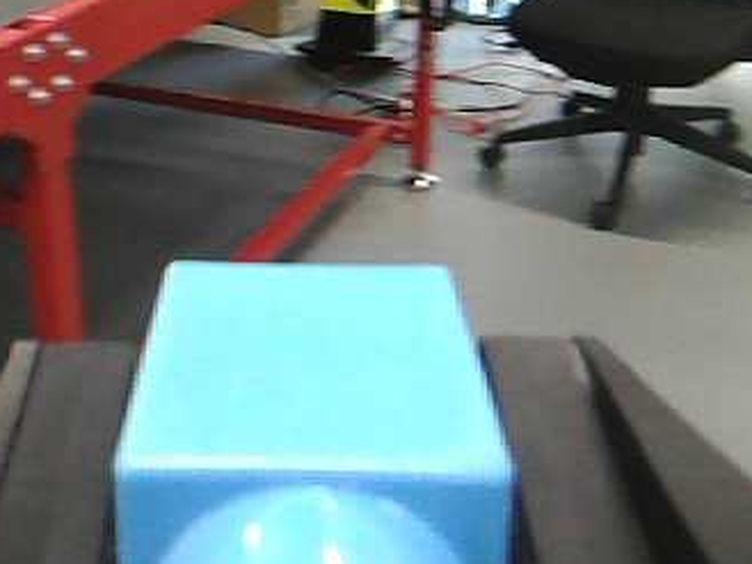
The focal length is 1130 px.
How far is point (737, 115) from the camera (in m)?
2.898
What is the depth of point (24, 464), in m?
0.092
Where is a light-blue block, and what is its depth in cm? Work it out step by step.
Pixel: (314, 473)
Edges: (117, 481), (513, 481)
Span in pixels = 513 - 117 = 396 px
Actual span: about 3.0 cm
Depth = focal length * actual span / span in pixels = 1130 * 3.0 / 396 = 8.6 cm
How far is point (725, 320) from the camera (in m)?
2.043
